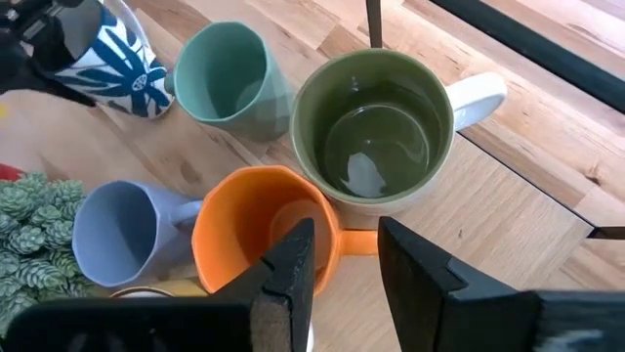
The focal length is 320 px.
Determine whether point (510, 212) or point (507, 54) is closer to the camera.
Point (510, 212).
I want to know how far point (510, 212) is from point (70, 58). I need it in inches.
Approx. 15.2 in.
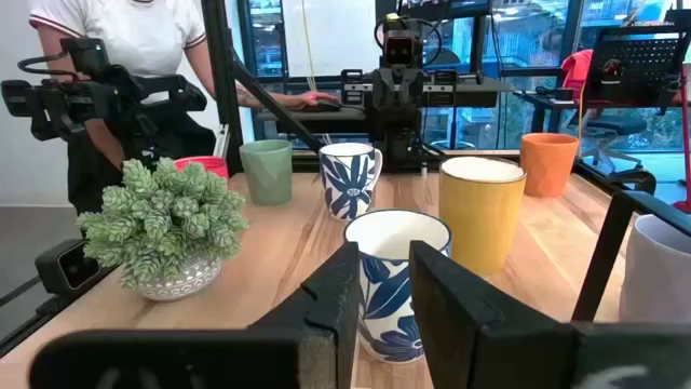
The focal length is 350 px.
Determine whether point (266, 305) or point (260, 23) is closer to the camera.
Point (266, 305).
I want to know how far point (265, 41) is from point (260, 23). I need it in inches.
Approx. 6.6 in.
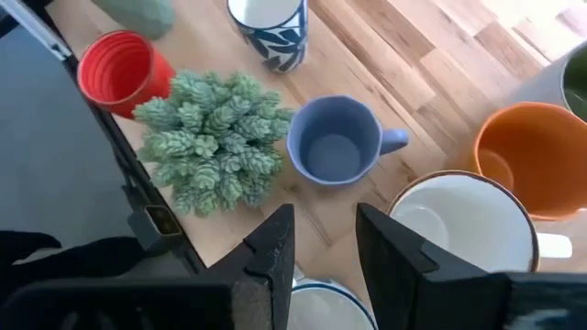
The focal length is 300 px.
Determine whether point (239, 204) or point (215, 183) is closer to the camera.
Point (215, 183).
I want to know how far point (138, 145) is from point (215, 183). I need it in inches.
Approx. 8.3 in.
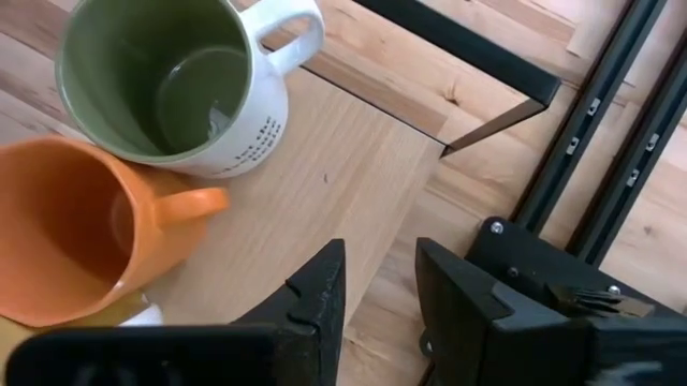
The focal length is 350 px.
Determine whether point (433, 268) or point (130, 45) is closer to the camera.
Point (433, 268).
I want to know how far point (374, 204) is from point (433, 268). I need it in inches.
Approx. 6.6 in.
